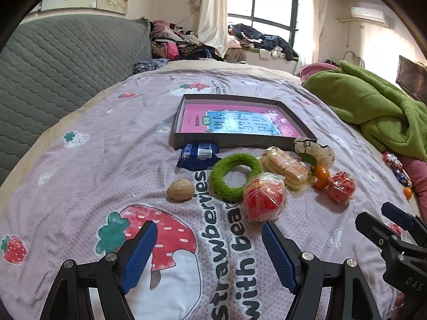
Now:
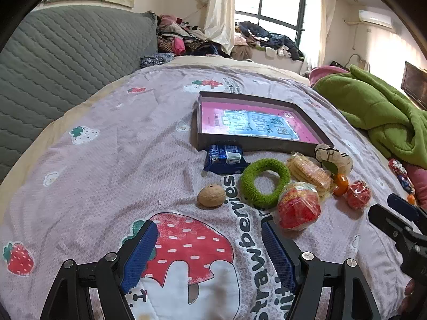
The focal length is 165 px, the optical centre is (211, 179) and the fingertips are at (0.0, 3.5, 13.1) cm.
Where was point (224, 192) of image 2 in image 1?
[193, 186]
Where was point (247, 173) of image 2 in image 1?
[216, 168]
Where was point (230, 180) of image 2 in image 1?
[201, 176]
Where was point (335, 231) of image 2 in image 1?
[312, 225]
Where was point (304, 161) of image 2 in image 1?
[279, 154]
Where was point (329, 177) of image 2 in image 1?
[307, 169]
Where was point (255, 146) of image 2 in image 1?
[232, 143]
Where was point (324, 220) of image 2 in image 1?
[298, 213]
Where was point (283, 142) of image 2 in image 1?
[261, 138]
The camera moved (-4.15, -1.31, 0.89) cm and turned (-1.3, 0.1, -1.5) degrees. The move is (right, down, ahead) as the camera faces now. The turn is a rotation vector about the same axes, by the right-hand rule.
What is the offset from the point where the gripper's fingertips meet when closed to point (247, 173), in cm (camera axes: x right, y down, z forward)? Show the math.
Same point in image 1: (216, 168)
Lens distortion: small
With the camera's turn undone = (216, 168) rotated by (1.3, -0.1, 1.5) degrees = (216, 164)
Parallax in x = 216 − 247 = -31 px
Pixels from centre = 216 − 211 = 5 px
Depth = (focal length × move right − pixels from centre × move ahead) / parallax = (165 × (-4.15) − 5 × 0.89) / (-31) = (-684.75 − 4.45) / (-31) = -689.2 / (-31) = 22.2 cm
Right of the camera ≈ 5.0 cm
Down from the camera ≈ -0.7 cm
Offset = (right, down, depth) − fingertips = (5.0, -0.7, 22.2) − (0.0, 3.5, 13.1) = (5.0, -4.2, 9.1) cm
Is that point where the fingertips would close? no
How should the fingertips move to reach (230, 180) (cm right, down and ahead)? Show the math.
Same point in image 1: (201, 176)
Lens distortion: small
With the camera's turn undone = (201, 176) rotated by (1.3, -0.1, 1.5) degrees = (201, 172)
Parallax in x = 201 − 230 = -29 px
Pixels from centre = 201 − 211 = -10 px
Depth = (focal length × move right − pixels from centre × move ahead) / parallax = (165 × (-4.15) − (-10) × 0.89) / (-29) = (-684.75 − (-8.9)) / (-29) = -675.85 / (-29) = 23.3 cm
Right of the camera = (x − centre x) × depth / focal length = (230 − 211) × 23.3 / 165 = 2.7 cm
Down from the camera = (y − centre y) × depth / focal length = (180 − 179) × 23.3 / 165 = 0.1 cm
Offset = (right, down, depth) − fingertips = (2.7, 0.1, 23.3) − (0.0, 3.5, 13.1) = (2.7, -3.4, 10.2) cm
Is that point where the fingertips would close? no
